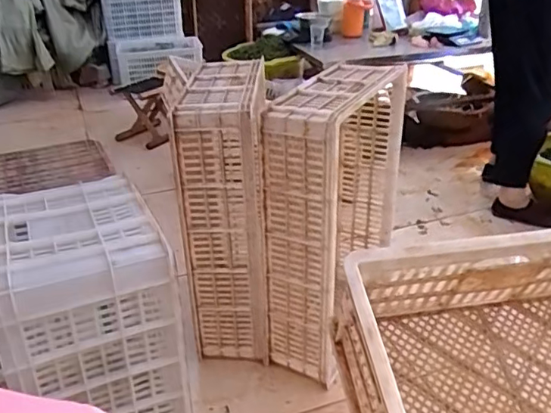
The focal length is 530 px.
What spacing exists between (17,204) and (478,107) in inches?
90.91

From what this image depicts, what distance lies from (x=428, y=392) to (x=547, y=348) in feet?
0.610

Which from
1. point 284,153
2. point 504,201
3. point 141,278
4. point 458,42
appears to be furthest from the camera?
point 458,42

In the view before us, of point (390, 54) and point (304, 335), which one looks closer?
point (304, 335)

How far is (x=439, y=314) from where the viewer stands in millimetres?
756

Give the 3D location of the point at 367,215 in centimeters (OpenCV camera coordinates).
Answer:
(25.4, 2.6, 149.7)

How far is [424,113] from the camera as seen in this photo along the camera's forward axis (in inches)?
106.28

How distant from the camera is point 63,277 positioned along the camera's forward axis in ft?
2.470

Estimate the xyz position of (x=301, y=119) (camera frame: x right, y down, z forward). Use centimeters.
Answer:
(4.7, -15.8, 96.9)

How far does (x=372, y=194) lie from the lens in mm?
1476

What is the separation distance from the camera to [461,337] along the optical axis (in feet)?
2.427

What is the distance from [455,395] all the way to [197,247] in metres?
0.635

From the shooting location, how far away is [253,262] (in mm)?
1156

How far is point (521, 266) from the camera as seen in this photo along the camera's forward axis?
2.287 ft

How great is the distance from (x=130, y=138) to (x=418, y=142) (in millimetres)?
1489

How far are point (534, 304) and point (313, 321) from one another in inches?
19.58

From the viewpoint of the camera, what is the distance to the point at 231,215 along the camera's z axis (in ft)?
3.633

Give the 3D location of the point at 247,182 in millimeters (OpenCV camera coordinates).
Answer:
(-57, -48, 1066)

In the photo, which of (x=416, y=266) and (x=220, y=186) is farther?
(x=220, y=186)

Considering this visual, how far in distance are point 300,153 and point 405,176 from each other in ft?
4.530

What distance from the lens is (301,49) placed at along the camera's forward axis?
263.1 cm

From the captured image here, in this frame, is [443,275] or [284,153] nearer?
[443,275]

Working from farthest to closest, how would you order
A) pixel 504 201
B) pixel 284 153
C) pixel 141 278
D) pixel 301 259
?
pixel 504 201 → pixel 301 259 → pixel 284 153 → pixel 141 278
